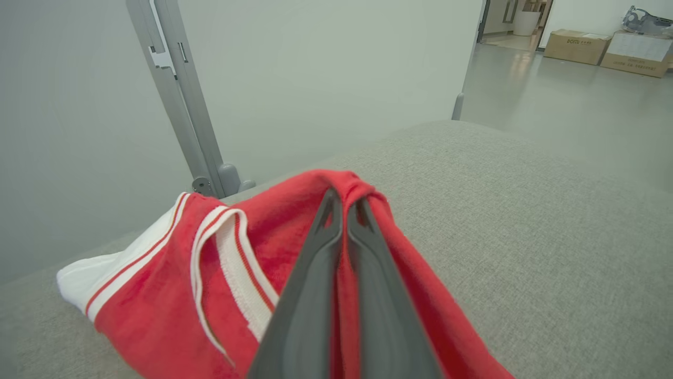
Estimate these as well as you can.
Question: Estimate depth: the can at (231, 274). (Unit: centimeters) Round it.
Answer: I can't find the can in this picture.

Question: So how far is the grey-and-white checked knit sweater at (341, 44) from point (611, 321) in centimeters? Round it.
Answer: I don't see the grey-and-white checked knit sweater anywhere in the frame.

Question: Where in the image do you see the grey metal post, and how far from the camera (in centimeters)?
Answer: (179, 95), 48 centimeters

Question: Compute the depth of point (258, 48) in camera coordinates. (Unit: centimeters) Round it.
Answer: From the viewpoint of this photo, point (258, 48) is 53 centimeters away.

